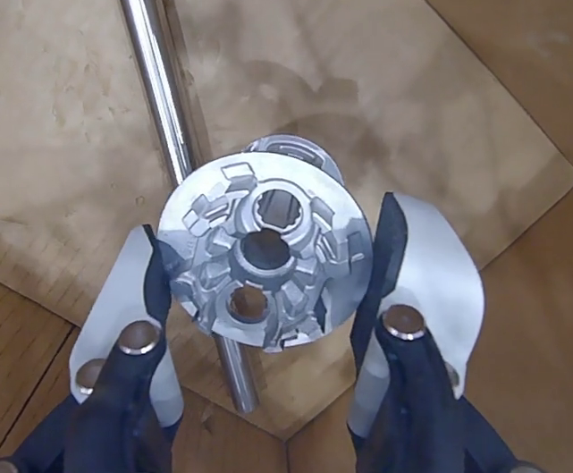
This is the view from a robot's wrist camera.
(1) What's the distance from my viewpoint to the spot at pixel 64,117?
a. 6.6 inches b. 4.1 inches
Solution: a
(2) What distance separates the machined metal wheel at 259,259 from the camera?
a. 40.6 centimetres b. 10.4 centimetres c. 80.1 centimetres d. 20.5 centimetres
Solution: b
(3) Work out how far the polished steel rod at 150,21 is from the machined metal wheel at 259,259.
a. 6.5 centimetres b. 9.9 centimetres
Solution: b
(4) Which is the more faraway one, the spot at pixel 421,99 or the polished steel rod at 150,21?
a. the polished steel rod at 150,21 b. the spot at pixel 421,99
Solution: b
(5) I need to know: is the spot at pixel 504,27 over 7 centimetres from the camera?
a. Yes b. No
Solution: a
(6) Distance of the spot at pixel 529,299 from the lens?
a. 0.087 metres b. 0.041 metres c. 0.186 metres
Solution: c
